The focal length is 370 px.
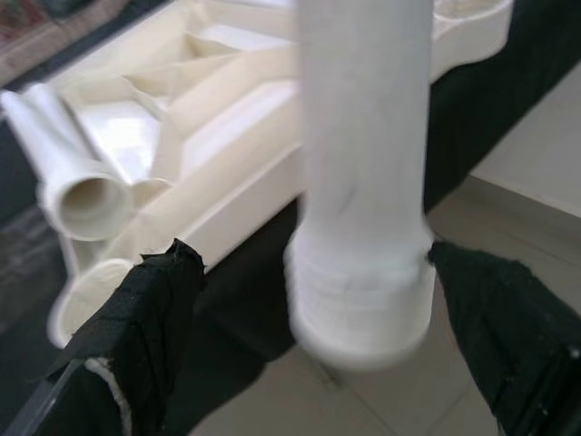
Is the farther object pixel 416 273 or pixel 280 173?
pixel 280 173

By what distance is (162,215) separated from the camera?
221mm

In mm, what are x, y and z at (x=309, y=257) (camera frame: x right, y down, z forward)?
(4, 12, 114)

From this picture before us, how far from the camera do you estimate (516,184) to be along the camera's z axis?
0.897 metres

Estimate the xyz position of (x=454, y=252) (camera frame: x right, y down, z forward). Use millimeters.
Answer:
(40, 8, 93)

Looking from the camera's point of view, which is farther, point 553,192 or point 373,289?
point 553,192

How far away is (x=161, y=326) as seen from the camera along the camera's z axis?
0.075 meters

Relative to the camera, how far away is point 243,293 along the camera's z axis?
0.737ft

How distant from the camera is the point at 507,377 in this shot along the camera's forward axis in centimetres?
7.1

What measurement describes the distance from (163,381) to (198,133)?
26.7cm

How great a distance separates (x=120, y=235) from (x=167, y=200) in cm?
3.4

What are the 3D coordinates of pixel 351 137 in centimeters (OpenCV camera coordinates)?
(1.5, -2.1, 9.5)

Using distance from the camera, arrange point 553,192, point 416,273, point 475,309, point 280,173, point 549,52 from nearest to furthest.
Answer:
1. point 475,309
2. point 416,273
3. point 280,173
4. point 549,52
5. point 553,192

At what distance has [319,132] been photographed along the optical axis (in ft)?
0.324

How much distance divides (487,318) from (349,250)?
41 millimetres

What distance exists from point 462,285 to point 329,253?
0.037 meters

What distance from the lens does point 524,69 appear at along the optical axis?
32.1 centimetres

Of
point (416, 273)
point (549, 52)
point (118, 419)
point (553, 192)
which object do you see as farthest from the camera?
point (553, 192)

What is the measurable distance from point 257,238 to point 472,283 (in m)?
0.151

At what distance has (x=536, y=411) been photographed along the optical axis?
0.064 meters

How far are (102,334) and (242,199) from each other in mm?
148

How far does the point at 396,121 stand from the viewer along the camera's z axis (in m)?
0.093

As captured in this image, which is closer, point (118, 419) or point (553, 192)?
point (118, 419)
